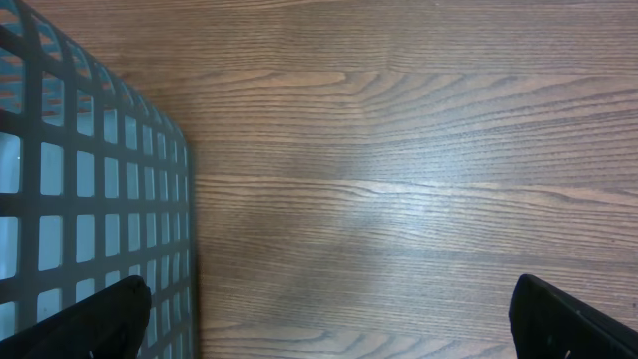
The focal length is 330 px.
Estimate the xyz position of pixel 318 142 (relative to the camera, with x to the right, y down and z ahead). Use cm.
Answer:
(0.0, -4.1, 36.5)

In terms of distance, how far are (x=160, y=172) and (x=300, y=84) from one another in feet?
0.60

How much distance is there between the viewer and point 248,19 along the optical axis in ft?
1.27

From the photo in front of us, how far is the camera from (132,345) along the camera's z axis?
0.09 meters

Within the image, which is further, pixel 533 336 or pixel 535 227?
pixel 535 227

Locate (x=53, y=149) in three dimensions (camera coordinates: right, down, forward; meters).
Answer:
(-0.136, -0.015, 0.165)

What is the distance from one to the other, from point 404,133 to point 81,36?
1.374 feet

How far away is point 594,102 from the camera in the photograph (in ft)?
1.11

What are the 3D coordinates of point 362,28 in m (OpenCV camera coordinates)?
(0.050, -0.174, 0.373)

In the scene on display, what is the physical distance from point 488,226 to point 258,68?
310 mm

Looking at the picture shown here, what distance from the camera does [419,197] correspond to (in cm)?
34.9

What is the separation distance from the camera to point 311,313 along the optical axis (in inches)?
13.78

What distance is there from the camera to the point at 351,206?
35.6 centimetres

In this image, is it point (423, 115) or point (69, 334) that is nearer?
point (69, 334)

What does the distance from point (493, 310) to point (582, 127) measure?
35.5 cm

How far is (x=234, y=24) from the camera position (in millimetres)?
389

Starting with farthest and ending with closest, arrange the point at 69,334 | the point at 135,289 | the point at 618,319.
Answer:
1. the point at 618,319
2. the point at 135,289
3. the point at 69,334

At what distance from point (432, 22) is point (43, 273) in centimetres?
40.2

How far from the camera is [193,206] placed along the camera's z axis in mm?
363

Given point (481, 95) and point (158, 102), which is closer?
point (481, 95)

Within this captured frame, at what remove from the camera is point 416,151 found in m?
0.35

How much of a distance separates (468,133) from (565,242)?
14.9 centimetres

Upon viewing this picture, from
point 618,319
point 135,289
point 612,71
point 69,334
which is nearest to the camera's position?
point 69,334
